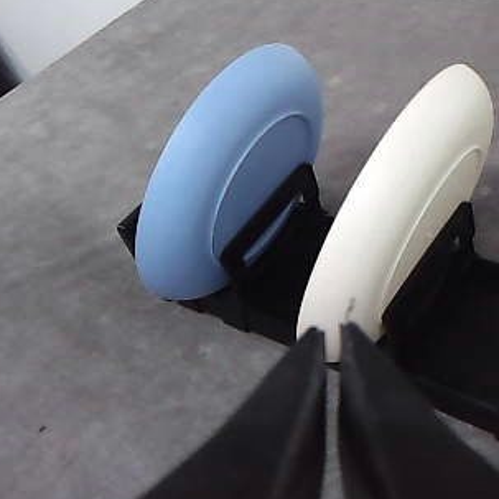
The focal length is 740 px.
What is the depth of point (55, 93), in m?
0.927
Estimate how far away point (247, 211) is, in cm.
51.4
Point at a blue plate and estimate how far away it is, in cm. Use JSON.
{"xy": [252, 125], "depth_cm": 46.9}
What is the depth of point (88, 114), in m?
0.865
